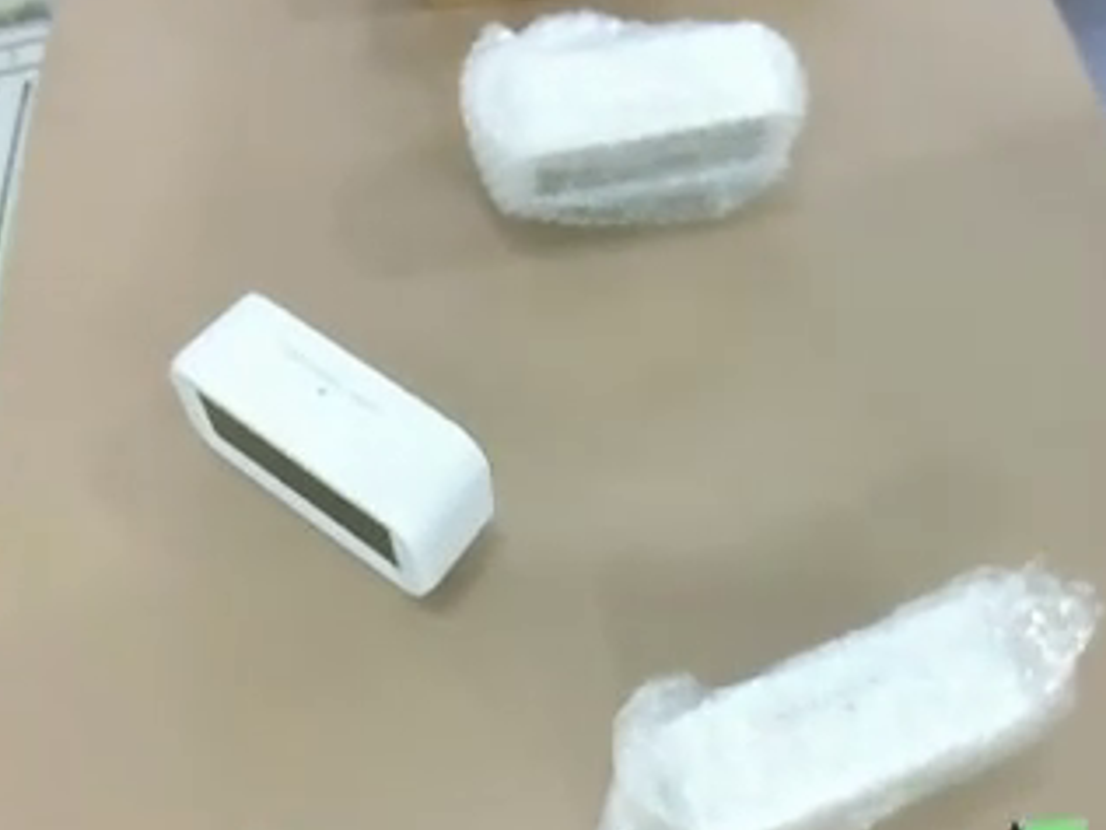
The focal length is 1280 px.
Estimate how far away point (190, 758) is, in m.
0.492
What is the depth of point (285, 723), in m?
0.500
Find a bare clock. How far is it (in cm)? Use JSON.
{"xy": [330, 436], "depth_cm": 47.8}
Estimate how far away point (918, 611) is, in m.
0.445
